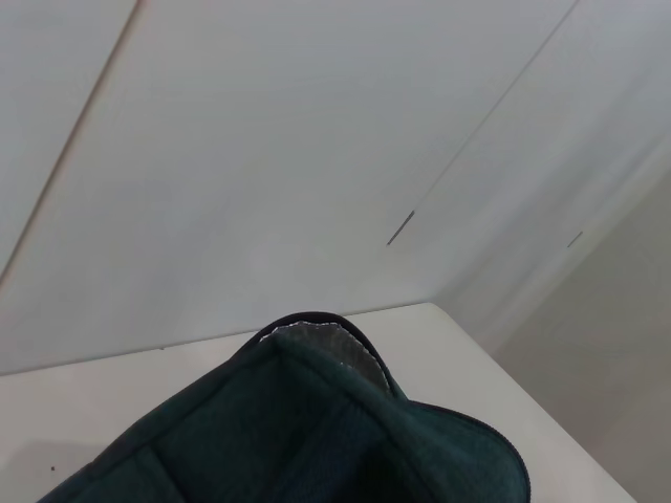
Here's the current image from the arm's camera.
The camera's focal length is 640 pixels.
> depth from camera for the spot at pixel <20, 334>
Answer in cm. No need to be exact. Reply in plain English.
The z-distance from the camera to the spot at pixel <20, 334> is 36 cm.
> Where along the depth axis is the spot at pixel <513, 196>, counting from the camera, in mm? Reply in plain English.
The range from the camera to the spot at pixel <513, 196> is 776 mm.
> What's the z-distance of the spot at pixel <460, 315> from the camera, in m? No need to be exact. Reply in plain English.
The camera sees the spot at pixel <460, 315> at a depth of 1.07 m.
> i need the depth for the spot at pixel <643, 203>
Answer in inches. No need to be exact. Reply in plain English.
The depth of the spot at pixel <643, 203> is 58 in.
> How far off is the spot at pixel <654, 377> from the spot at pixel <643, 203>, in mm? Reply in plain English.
Going straight from the spot at pixel <643, 203> to the spot at pixel <654, 377> covers 395 mm.
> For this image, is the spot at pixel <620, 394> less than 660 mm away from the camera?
No.
